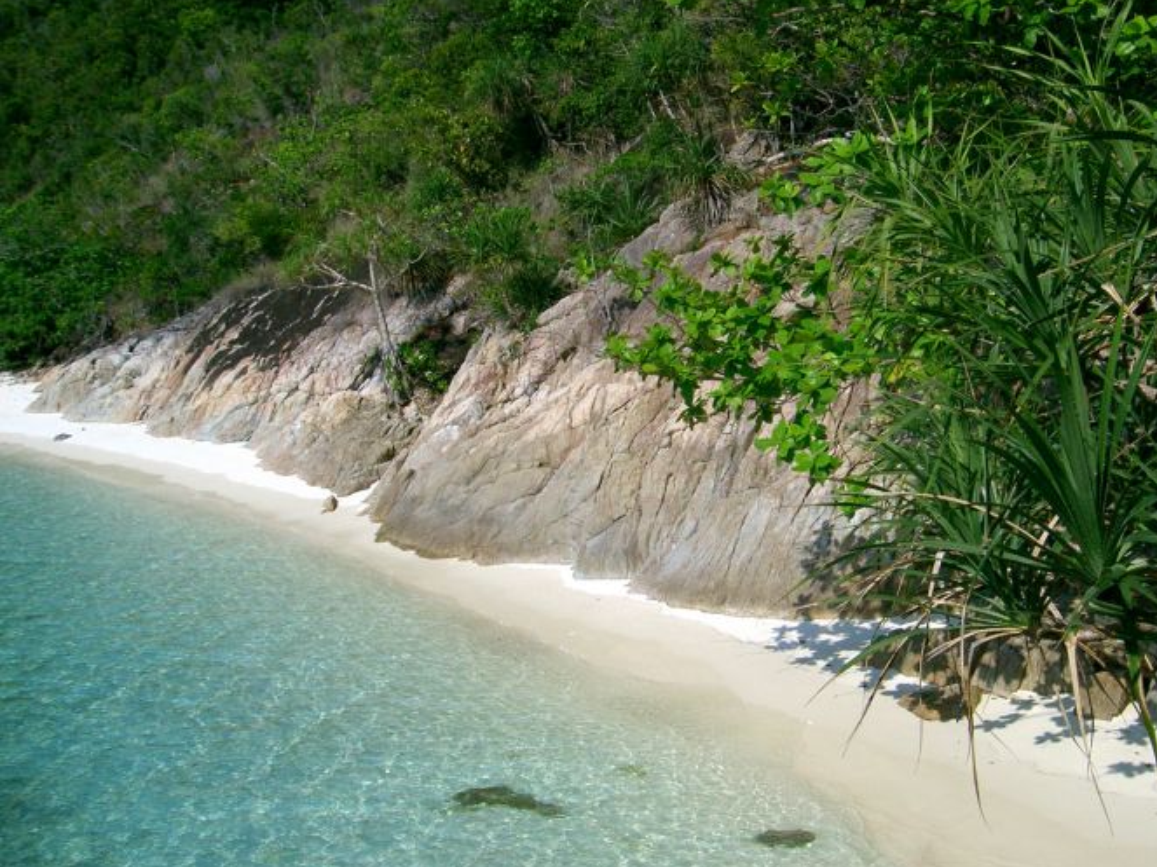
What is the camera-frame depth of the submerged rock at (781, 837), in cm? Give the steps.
Opposite edges: (753, 839), (816, 837)
Physical size parallel to the image plane ≈ 34.5 cm
Apparent size = √((816 - 753)² + (839 - 837)²) = 63 px
Focal length ≈ 1130 px
Distance from the camera = focal length × physical size / apparent size = 1130 × 34.5 / 63 = 618.8 cm
